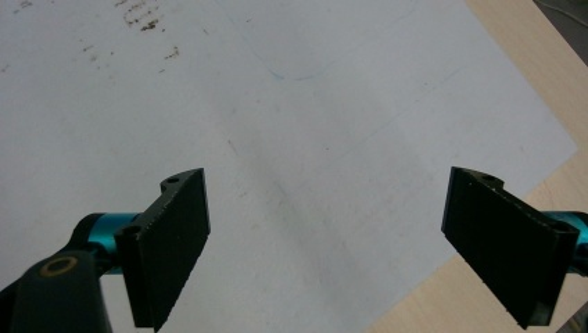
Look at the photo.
measured distance the point at (311, 200) to the point at (369, 207) (inches)	2
viewer distance to the point at (369, 207) (inches)	10
further back: the point at (45, 100) or the point at (499, 282)	point at (45, 100)
